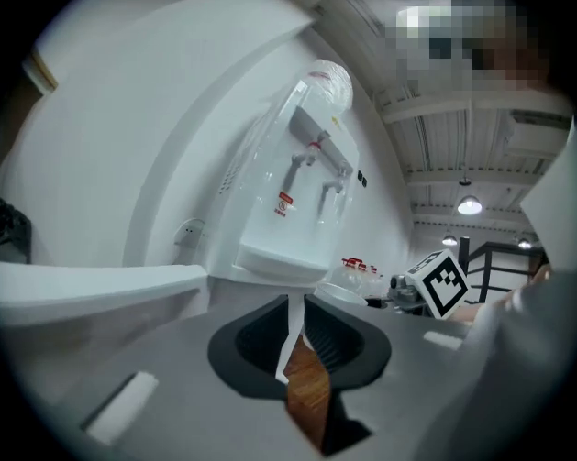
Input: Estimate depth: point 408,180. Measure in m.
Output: Approximately 2.78 meters.
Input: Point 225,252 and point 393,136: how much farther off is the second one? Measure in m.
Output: By about 1.84 meters.
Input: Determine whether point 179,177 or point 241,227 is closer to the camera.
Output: Should be point 241,227.
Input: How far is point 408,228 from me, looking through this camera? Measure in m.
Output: Roughly 3.76 meters from the viewpoint.
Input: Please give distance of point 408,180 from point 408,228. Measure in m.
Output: About 1.84 meters.
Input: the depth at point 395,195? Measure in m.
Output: Roughly 2.34 meters.
